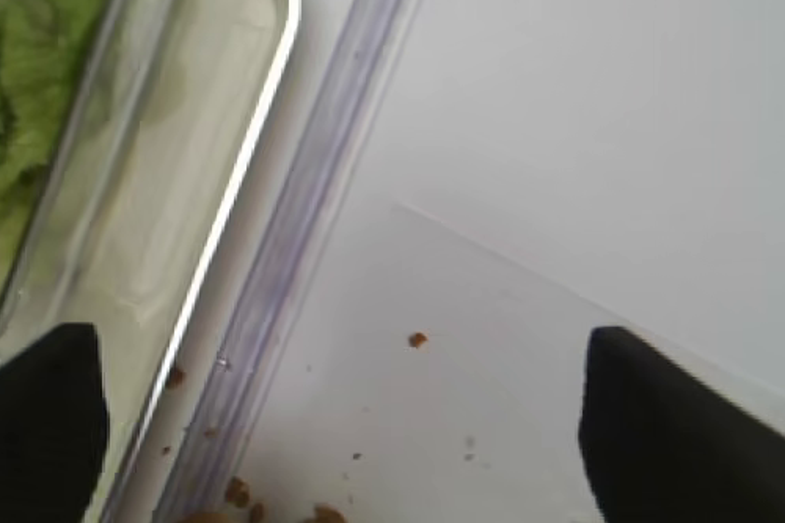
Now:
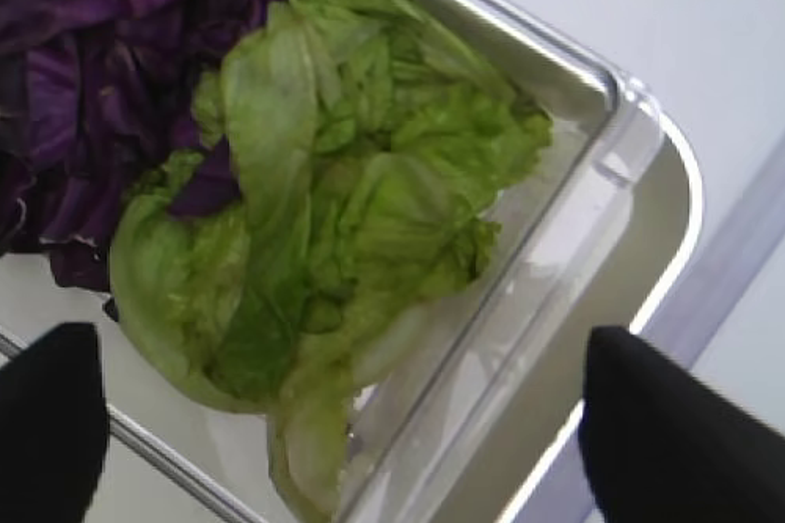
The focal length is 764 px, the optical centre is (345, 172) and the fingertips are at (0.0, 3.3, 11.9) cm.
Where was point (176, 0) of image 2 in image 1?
out of view
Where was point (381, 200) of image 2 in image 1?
[8, 34]
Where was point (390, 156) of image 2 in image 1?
out of view
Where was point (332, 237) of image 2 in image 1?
out of view
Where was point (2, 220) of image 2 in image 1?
out of view
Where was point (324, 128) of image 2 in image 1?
out of view
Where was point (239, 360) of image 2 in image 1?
out of view
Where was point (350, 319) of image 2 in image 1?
[17, 152]
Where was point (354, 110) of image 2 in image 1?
out of view
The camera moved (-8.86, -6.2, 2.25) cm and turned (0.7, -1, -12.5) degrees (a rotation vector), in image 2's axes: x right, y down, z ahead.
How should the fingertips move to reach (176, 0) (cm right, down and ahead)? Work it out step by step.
Same point in image 1: out of view, so can't triangulate
Depth ≈ 21.1 cm
Right of the camera = (x - centre x) · depth / focal length = (176 - 345) · 21.1 / 764 = -4.7 cm
Down from the camera = (y - centre y) · depth / focal length = (0 - 172) · 21.1 / 764 = -4.8 cm
Offset = (right, down, depth) - fingertips = (-4.7, -4.8, 21.1) - (0.0, 3.3, 11.9) = (-4.7, -8.1, 9.2) cm
Between the fingers? no
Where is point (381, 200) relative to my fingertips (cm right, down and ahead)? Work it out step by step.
Same point in image 1: (8, 34)
Lens distortion: small
Corrected for the turn = (8, 34) rotated by (-0.7, 1, 12.5) degrees = (61, -23)
Disparity in x = 61 - 381 = -320 px
Pixels from centre = 61 - 345 = -284 px
Depth = (focal length · move right - pixels from centre · move ahead) / disparity = (764 · (-8.86) - (-284) · 2.25) / (-320) = (-6769.04 - (-639)) / (-320) = -6130.04 / (-320) = 19.2 cm
Right of the camera = (x - centre x) · depth / focal length = (381 - 345) · 19.2 / 764 = 0.9 cm
Down from the camera = (y - centre y) · depth / focal length = (200 - 172) · 19.2 / 764 = 0.7 cm
Offset = (right, down, depth) - fingertips = (0.9, 0.7, 19.2) - (0.0, 3.3, 11.9) = (0.9, -2.6, 7.3) cm
Between the fingers? no
